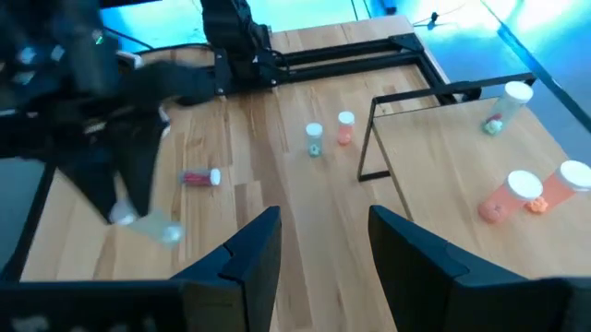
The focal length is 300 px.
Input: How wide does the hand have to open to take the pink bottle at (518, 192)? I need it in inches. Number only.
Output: 1.0
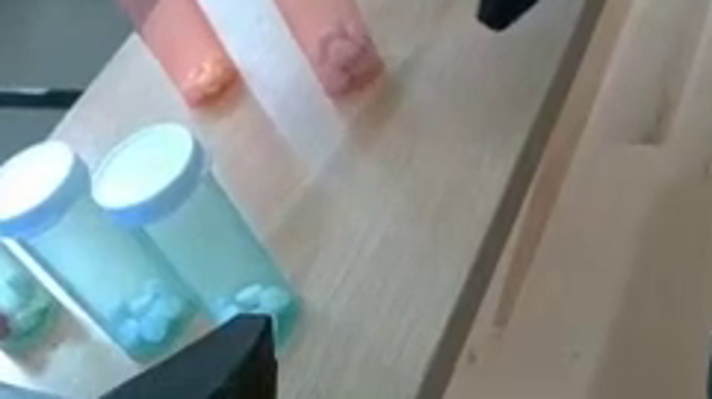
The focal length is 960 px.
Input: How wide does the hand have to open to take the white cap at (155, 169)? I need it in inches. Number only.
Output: 1.0
